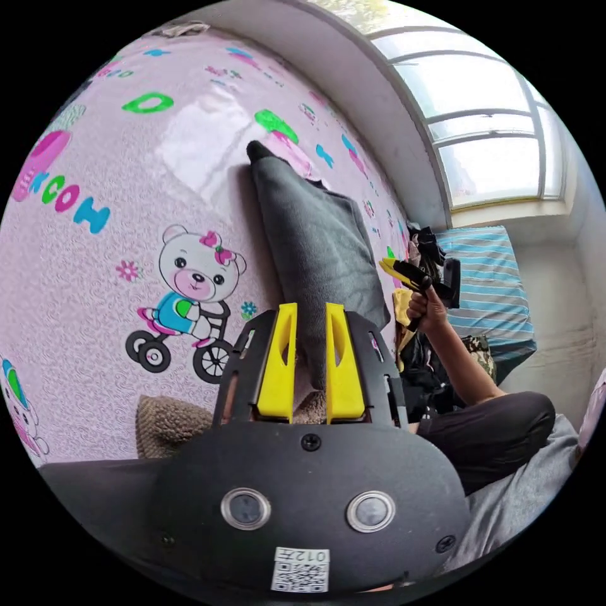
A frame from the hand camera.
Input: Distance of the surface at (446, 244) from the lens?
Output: 60 inches
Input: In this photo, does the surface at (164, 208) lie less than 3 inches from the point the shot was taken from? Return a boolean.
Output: false
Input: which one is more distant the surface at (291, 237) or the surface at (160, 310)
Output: the surface at (291, 237)
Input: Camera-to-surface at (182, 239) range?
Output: 7 inches
